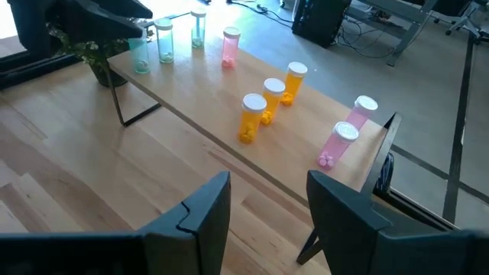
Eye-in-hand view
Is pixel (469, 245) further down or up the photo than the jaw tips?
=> In the photo, pixel (469, 245) appears further down.
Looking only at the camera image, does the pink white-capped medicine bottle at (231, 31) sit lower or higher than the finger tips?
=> In the camera image, the pink white-capped medicine bottle at (231, 31) appears higher than the finger tips.
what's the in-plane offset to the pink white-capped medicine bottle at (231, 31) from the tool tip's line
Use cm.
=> 3.7 centimeters left and 7.5 centimeters up should do it.
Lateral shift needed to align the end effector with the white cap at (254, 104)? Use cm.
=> That's 0.6 centimeters left.
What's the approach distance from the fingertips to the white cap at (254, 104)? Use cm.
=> Around 17.1 centimeters to go.
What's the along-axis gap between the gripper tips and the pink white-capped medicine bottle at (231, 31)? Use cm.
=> Approximately 30.8 centimeters.
